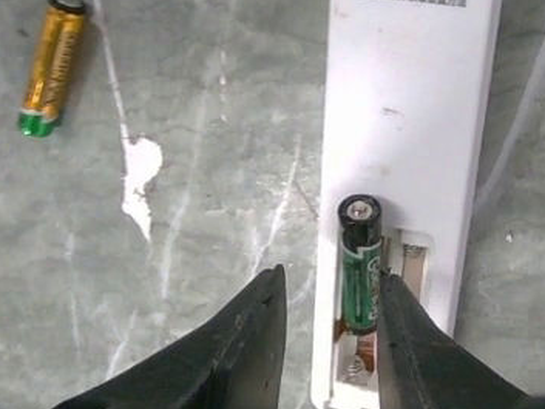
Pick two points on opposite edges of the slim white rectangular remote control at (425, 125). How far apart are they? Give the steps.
Actual size ~ 3.6 cm
Opposite edges: (324, 120), (483, 128)
Size in pixels = sqrt((483 - 324)**2 + (128 - 120)**2) = 159 px
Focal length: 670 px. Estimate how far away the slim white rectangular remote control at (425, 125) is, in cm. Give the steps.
Distance = focal length * actual size / size in pixels = 670 * 3.6 / 159 = 15.2 cm
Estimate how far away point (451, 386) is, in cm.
8.3
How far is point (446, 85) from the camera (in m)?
0.144
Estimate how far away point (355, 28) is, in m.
0.145
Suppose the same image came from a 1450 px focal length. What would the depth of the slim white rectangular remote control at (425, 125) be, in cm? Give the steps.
Distance = focal length * actual size / size in pixels = 1450 * 3.6 / 159 = 32.8 cm
